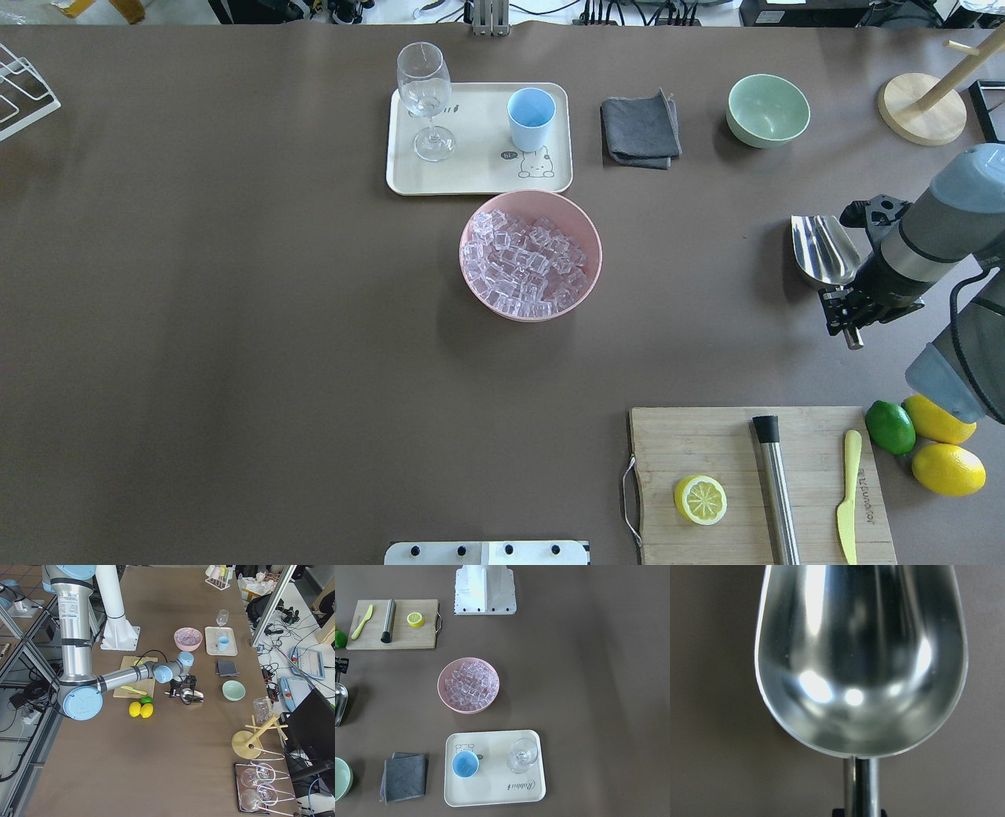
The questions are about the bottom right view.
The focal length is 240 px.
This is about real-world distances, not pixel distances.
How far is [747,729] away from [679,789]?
2.68 inches

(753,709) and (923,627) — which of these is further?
(753,709)

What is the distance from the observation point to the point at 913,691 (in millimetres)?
135

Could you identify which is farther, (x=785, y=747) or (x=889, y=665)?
(x=785, y=747)

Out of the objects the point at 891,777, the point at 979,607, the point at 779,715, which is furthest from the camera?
the point at 891,777

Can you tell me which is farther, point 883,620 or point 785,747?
point 785,747

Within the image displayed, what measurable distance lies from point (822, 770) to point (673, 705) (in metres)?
0.11

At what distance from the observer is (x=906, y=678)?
0.14 m

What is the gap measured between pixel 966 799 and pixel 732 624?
0.668 feet

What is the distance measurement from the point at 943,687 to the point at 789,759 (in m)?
0.11

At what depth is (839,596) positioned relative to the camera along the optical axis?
132 millimetres

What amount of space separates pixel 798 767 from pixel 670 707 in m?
0.09

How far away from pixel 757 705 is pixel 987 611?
159 mm

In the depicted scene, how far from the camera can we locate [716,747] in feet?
0.54

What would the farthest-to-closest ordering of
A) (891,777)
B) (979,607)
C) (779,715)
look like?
1. (891,777)
2. (979,607)
3. (779,715)

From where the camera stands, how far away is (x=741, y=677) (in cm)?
15.5

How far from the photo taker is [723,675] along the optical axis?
0.15m

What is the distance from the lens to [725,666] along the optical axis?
0.15m

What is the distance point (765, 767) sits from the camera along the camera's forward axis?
6.64 inches

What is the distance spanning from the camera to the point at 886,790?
176mm

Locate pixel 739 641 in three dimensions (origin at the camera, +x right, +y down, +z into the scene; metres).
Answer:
(-0.061, -0.031, 0.150)

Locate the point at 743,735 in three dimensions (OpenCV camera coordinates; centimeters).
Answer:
(-6.4, 3.0, 16.3)

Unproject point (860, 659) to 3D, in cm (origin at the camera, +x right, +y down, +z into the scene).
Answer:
(1.2, -1.7, 13.6)
